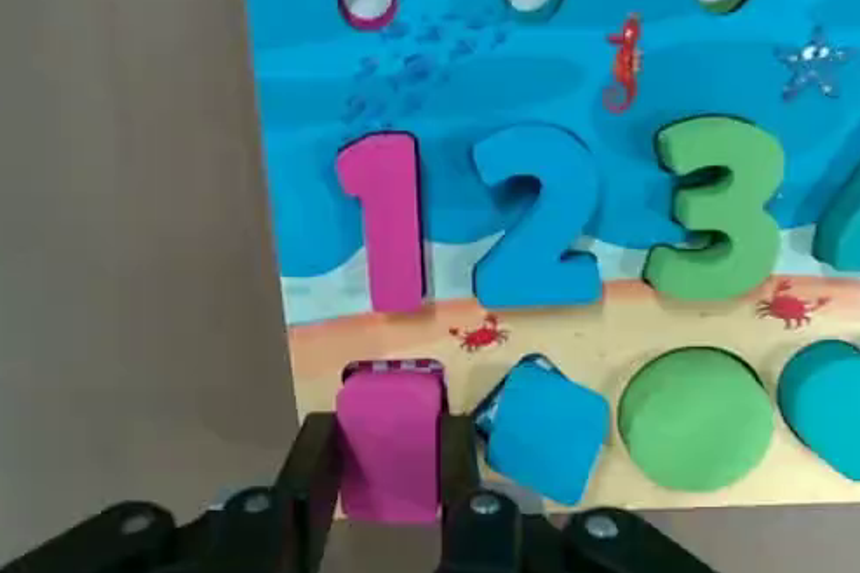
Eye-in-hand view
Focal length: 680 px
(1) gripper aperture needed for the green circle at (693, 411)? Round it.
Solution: 3 centimeters
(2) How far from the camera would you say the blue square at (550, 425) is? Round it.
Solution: 16 centimeters
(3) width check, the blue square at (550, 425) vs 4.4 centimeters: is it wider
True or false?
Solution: false
